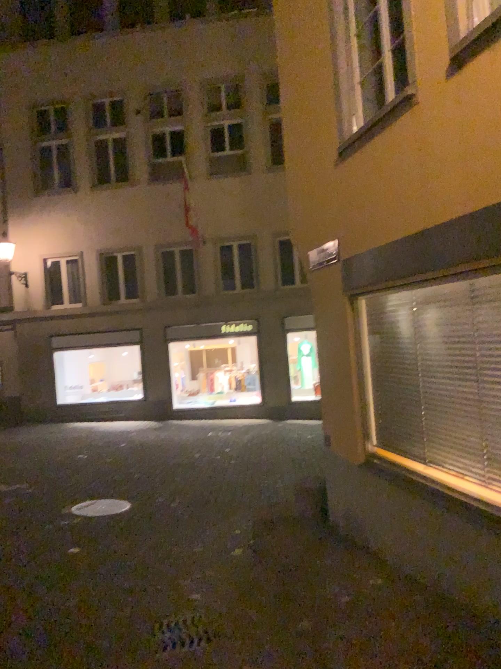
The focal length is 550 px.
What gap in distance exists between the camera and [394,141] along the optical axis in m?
3.90

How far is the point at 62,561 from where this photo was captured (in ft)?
16.3

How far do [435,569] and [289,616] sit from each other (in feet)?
3.36

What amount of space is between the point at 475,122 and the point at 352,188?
152 centimetres

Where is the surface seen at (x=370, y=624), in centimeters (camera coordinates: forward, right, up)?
(349, 76, -187)

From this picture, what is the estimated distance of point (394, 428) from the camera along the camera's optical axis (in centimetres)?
462

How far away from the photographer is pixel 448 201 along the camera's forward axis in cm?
334

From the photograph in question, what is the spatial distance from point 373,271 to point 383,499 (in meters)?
1.78

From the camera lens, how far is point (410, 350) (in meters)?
4.25

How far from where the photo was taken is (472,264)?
10.4 ft

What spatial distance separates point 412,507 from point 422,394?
81 cm

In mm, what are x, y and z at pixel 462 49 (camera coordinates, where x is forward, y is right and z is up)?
(3096, 1187, 1548)

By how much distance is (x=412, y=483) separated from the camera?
4160 millimetres

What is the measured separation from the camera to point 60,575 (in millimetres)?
4688

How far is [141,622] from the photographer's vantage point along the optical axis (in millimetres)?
3834

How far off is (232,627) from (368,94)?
4.08 m

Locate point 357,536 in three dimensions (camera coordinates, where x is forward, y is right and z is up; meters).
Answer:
(4.75, 0.93, -1.79)
